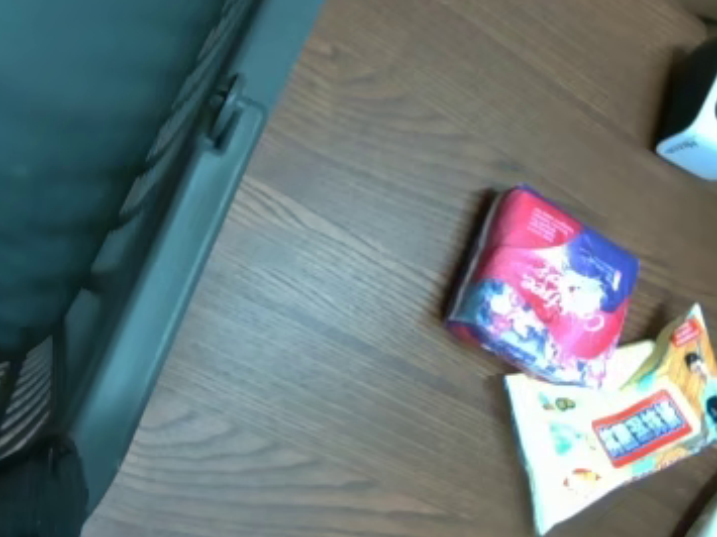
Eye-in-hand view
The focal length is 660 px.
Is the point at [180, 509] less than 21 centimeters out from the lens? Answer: Nope
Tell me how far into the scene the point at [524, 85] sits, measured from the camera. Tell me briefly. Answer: Depth: 55.9 centimeters.
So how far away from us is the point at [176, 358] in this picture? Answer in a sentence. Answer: That's 45.7 centimeters.
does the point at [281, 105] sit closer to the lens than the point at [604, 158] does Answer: Yep
